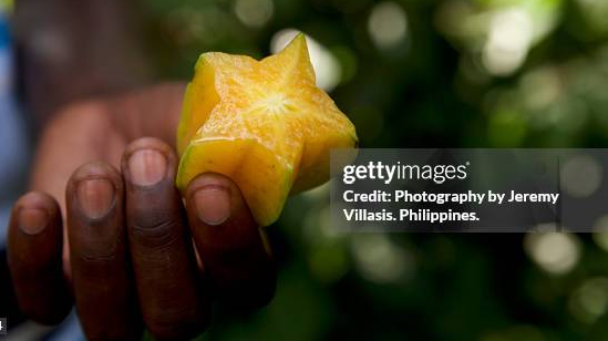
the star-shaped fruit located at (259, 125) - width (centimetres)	6.0
